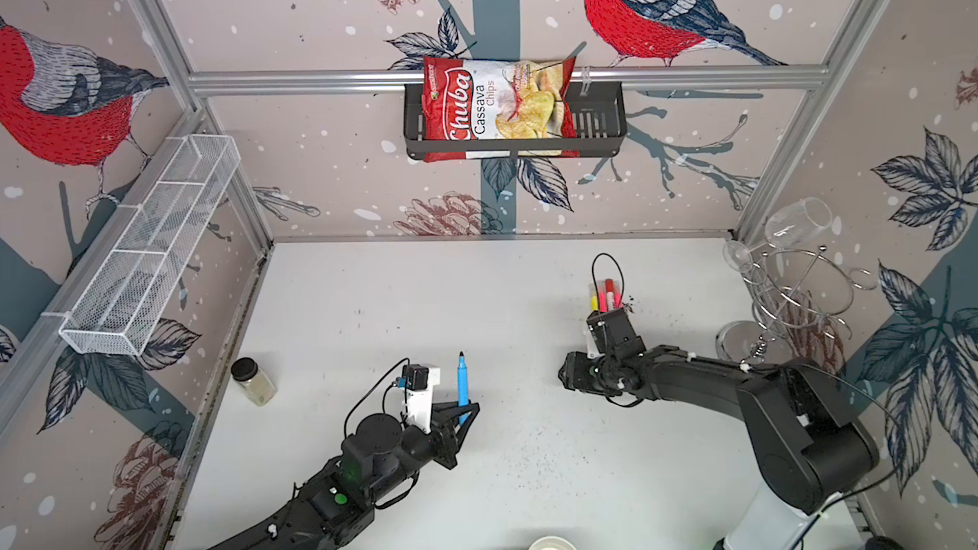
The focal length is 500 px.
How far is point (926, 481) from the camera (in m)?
0.759
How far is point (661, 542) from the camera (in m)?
0.802
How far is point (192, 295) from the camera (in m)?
0.990
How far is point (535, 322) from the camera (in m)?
1.073
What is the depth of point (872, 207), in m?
0.837
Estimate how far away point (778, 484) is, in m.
0.501
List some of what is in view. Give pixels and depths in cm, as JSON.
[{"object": "small glass spice jar", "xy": [248, 375], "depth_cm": 88.4}, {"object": "clear wine glass", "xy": [812, 214], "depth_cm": 82.2}, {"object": "red cassava chips bag", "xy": [472, 108], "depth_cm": 89.9}, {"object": "chrome glass holder stand", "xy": [802, 295], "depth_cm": 103.2}]
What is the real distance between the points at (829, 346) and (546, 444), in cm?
58.0
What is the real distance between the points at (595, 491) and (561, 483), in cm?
5.9
